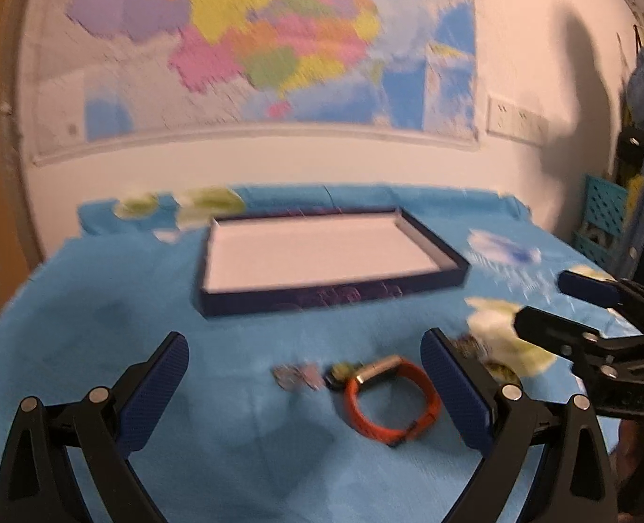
So how far away from us is the surface at (386, 162) in this picture?
a. 859 mm b. 514 mm
b

camera distance: the surface at (115, 103) less than the surface at (542, 213)?
a. No b. Yes
b

How far is the surface at (211, 150) from me, looking through this camera?
a. 708 mm b. 433 mm
b

the depth at the surface at (111, 296)?
a. 125 mm b. 251 mm
b

